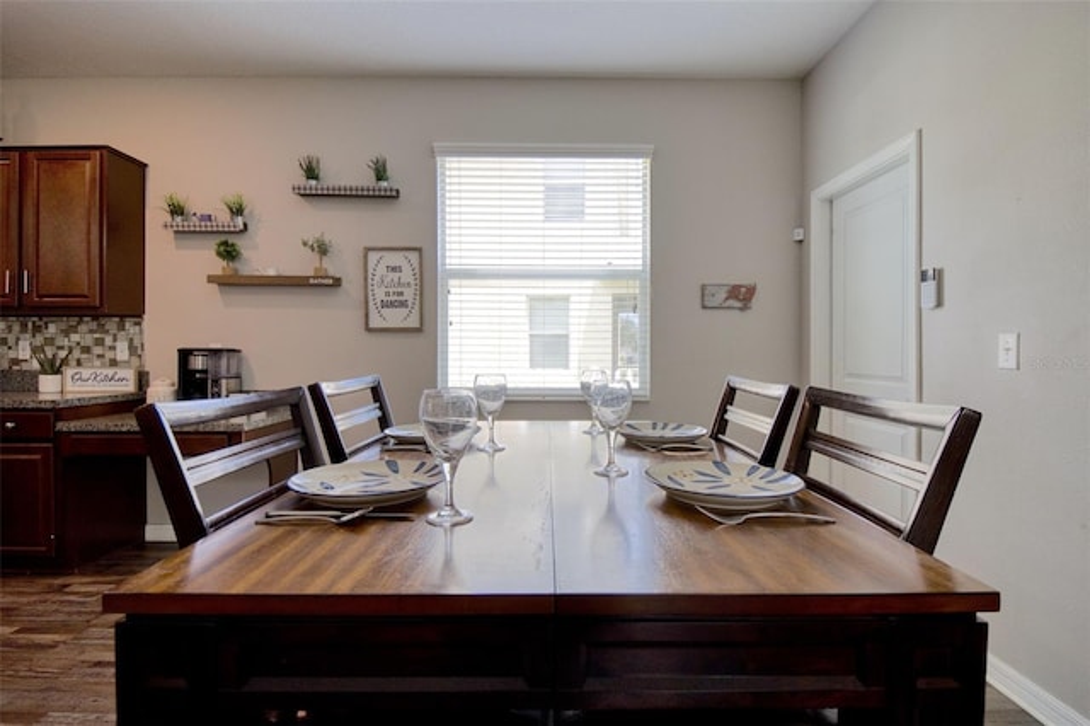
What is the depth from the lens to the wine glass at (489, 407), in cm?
168.0
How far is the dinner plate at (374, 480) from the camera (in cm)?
110.0
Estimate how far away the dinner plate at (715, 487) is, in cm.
108.3
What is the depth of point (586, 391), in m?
1.945
